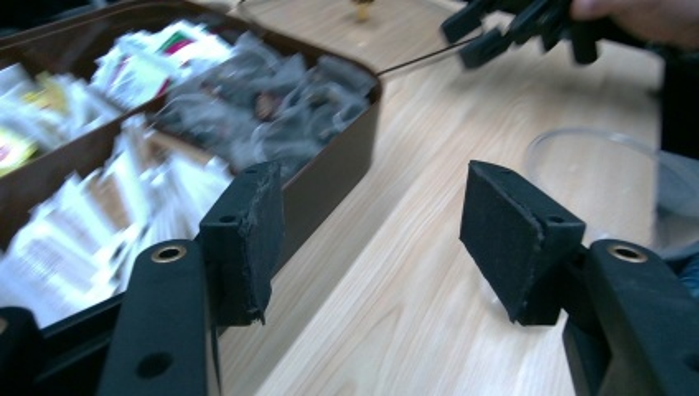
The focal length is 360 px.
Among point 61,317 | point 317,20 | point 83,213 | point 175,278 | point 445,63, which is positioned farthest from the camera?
point 317,20

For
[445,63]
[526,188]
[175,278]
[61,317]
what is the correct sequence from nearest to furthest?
[175,278] → [526,188] → [61,317] → [445,63]

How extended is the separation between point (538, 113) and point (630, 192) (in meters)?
0.109

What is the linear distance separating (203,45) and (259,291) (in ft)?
0.903

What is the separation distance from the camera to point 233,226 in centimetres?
7.5

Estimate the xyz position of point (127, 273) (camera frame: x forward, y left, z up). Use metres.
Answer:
(0.166, 0.104, -0.035)

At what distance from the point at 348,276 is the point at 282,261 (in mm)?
40

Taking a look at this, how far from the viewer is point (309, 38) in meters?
0.418

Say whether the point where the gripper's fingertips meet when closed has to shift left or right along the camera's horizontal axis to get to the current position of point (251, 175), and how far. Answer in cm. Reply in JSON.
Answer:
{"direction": "left", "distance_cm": 3.7}

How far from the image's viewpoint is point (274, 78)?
0.255 meters

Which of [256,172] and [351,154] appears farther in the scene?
[351,154]

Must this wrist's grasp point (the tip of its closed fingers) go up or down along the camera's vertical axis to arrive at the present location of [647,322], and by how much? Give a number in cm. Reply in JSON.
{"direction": "down", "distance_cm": 1.7}

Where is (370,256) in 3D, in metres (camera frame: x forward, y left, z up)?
(0.223, -0.013, -0.036)

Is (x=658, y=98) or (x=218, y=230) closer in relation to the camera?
(x=218, y=230)

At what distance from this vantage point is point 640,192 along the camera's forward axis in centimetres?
27.8

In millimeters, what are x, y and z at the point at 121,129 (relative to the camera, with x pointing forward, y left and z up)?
(214, 137, 41)

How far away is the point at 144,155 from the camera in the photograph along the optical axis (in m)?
0.196

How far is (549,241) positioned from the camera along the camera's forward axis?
0.072m

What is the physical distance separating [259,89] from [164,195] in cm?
10.9

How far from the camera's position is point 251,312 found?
8.4 cm

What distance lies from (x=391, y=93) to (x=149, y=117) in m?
0.217

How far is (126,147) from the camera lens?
0.204m

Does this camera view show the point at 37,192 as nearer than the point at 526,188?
No

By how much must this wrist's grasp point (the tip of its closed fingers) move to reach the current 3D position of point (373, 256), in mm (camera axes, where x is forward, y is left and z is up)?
(112, -5, -34)

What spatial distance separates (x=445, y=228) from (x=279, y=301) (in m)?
0.118

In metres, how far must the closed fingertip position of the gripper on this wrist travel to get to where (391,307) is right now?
0.109

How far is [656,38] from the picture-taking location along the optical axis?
30.5 centimetres
